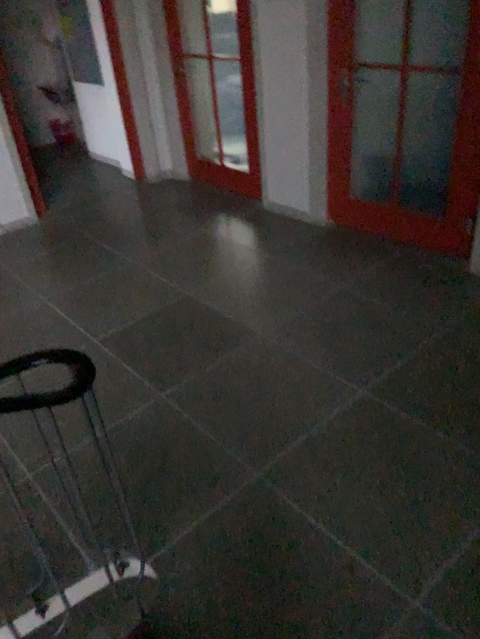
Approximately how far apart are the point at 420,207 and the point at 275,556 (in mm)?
2492

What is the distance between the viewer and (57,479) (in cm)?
201

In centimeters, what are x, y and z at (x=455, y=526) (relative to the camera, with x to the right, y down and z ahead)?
(76, 75, 188)

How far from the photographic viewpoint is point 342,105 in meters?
3.57

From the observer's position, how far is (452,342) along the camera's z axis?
2.69m

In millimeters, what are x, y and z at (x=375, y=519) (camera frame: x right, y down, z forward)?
(487, 740, 1913)

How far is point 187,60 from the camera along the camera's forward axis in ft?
15.2

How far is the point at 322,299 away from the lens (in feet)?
10.3

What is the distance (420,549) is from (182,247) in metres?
2.68

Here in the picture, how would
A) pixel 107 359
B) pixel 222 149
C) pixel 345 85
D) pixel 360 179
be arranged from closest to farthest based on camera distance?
pixel 107 359
pixel 345 85
pixel 360 179
pixel 222 149

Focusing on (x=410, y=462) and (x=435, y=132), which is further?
(x=435, y=132)

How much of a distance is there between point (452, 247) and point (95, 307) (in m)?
2.27

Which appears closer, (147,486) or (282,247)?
(147,486)

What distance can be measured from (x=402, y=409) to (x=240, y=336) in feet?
3.14

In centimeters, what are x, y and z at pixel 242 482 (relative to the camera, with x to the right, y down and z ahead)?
(1, 67, 211)

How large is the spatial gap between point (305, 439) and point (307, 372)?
0.44 m

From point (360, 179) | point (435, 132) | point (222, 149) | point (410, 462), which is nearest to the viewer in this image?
point (410, 462)

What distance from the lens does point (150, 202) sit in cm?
480

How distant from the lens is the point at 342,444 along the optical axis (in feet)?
7.28

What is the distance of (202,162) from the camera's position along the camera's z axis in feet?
16.3

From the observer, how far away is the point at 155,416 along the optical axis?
8.10 feet

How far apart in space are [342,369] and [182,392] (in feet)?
2.59

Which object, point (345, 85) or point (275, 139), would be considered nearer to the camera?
point (345, 85)
